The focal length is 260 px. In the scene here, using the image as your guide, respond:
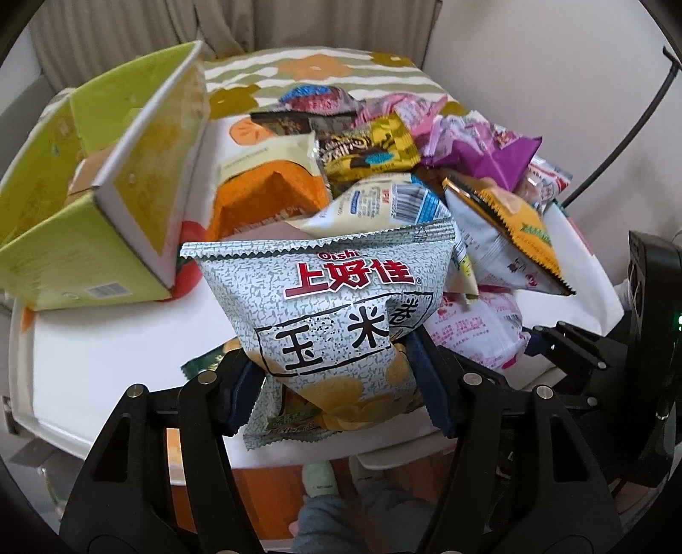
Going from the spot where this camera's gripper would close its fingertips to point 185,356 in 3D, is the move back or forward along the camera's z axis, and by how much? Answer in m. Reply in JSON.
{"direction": "forward", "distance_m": 0.032}

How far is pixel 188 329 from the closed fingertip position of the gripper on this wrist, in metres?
0.13

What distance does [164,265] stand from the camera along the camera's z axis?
7.03 inches

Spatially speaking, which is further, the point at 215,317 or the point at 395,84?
the point at 395,84

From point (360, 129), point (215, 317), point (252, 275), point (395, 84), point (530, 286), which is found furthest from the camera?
point (395, 84)

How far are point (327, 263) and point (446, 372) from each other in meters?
0.06

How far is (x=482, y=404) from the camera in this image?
0.06m

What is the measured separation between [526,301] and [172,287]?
323mm

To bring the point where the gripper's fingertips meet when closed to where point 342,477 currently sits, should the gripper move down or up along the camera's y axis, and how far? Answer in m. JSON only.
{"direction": "down", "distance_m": 0.682}

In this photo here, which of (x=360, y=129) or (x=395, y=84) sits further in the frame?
(x=395, y=84)

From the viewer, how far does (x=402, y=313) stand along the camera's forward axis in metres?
0.09

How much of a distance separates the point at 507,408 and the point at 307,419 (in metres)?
0.09

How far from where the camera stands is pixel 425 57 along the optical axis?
3.616 ft

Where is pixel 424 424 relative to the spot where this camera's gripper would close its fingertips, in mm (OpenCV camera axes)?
(59, 77, 21)

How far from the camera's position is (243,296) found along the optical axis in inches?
3.29

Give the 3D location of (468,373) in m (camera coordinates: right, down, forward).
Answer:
(0.044, 0.037, 0.077)

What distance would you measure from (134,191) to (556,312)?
0.39 meters

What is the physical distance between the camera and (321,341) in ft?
0.28

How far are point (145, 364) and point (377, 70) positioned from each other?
1.18 metres

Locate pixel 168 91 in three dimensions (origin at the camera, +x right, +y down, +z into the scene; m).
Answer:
(-0.151, -0.152, 0.156)

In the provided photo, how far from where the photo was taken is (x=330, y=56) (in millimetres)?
896

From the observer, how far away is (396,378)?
0.10 metres

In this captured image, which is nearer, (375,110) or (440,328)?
(440,328)

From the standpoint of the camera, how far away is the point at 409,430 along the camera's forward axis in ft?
0.49

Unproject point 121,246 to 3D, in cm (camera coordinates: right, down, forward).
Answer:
(-14.4, -1.1, 12.9)

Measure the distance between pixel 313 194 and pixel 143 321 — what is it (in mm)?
180

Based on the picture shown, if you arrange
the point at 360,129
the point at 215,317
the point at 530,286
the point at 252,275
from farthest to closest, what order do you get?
the point at 360,129 → the point at 215,317 → the point at 530,286 → the point at 252,275
